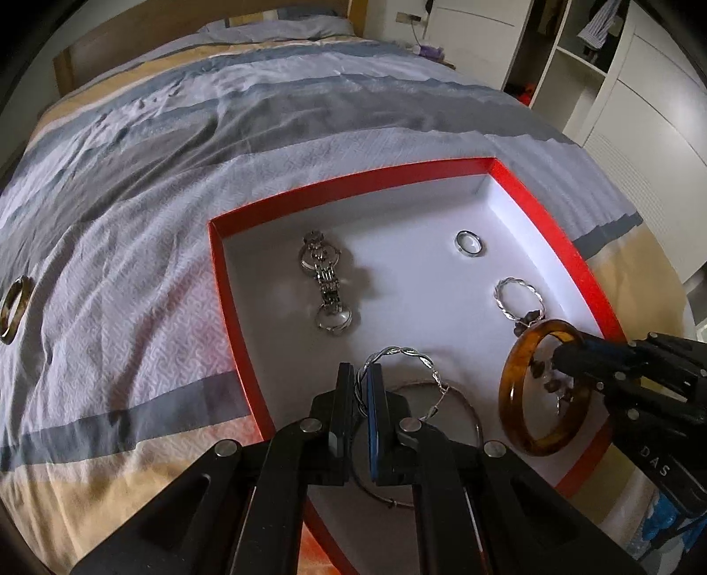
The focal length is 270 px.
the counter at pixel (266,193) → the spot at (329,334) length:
Counter not found
viewer distance to the spot at (378,116):
25.8 cm
pixel of the red box:
(354,185)
